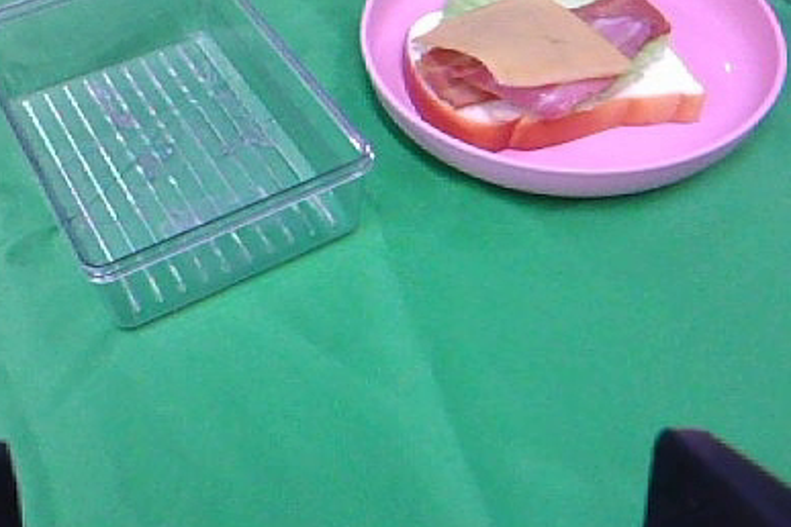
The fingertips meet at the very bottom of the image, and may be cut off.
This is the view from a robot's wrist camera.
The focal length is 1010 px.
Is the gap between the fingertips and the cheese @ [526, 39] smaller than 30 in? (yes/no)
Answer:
yes
